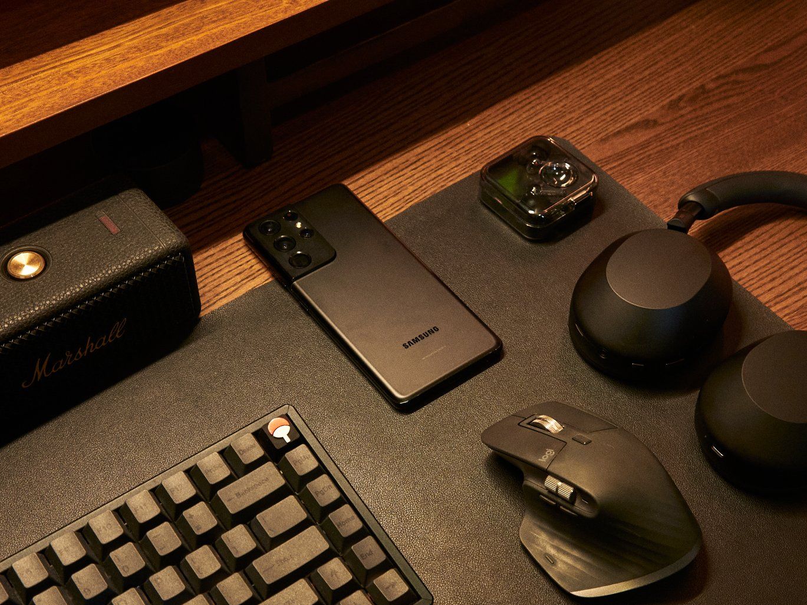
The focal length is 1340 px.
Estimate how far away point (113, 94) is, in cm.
75.8
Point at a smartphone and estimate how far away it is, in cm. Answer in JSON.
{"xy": [374, 296], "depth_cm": 83.0}
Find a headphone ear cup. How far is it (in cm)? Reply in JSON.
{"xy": [784, 410], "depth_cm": 73.9}
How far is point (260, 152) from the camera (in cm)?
90.2
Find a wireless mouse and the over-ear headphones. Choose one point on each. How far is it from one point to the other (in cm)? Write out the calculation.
Wireless mouse: pixel (594, 500), depth ≈ 72.0 cm
Over-ear headphones: pixel (773, 374), depth ≈ 75.1 cm
Difference across the image ≈ 12.5 cm
Depth difference = 75.1 - 72.0 = 3.1 cm
Distance = √(difference across the image² + depth difference²) = √(12.5² + 3.1²) = 12.9 cm
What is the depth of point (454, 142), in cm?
92.9
